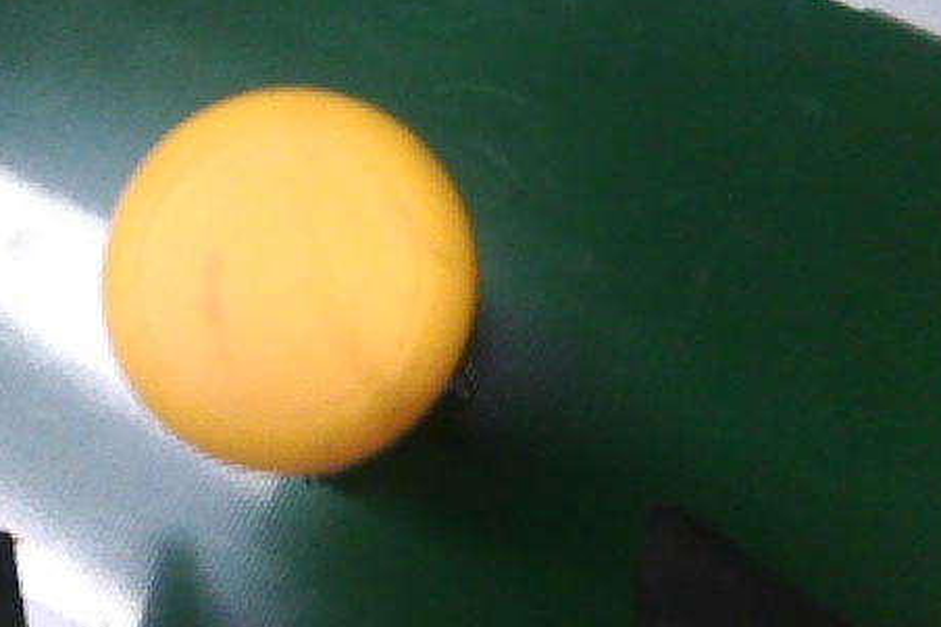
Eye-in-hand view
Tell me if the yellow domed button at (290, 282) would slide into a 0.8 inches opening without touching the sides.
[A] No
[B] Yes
A
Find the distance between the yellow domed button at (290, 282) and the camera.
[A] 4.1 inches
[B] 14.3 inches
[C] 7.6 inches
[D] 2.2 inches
A
